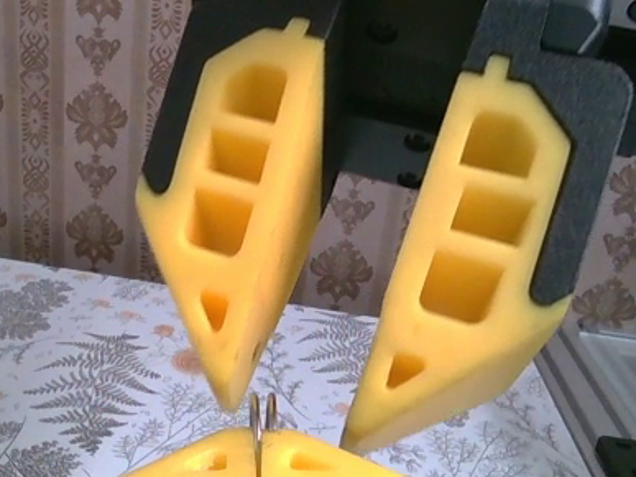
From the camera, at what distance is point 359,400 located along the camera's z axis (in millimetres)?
100

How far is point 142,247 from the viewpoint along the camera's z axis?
2.357 feet

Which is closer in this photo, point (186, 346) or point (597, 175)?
point (597, 175)

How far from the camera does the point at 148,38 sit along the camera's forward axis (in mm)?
634

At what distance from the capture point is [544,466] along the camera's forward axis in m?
0.490

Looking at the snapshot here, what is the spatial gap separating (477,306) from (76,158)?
0.653 meters

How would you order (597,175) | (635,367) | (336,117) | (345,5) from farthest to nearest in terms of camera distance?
(635,367) > (336,117) > (345,5) > (597,175)

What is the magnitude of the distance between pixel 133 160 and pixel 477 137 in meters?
0.619

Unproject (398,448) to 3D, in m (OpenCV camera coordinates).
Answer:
(0.058, 0.153, 0.481)

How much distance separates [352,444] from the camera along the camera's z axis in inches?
3.95

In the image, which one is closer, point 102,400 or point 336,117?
point 336,117

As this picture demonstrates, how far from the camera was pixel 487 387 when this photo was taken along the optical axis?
0.106 meters

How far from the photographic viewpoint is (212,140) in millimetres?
113

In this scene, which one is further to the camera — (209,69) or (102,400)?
(102,400)

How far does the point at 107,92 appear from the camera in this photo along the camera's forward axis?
2.152 ft

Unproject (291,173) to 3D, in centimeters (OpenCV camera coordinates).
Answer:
(-0.5, -1.1, 11.2)

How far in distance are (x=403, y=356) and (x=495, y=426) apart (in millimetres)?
462

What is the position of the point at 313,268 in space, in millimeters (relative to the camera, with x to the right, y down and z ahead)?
(-7, 33, 714)

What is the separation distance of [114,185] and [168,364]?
9.88 inches

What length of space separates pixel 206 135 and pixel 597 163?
2.49 inches

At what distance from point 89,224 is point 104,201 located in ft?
0.115

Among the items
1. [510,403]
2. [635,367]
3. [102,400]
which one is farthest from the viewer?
[635,367]

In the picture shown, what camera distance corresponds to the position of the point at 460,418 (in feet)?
1.731
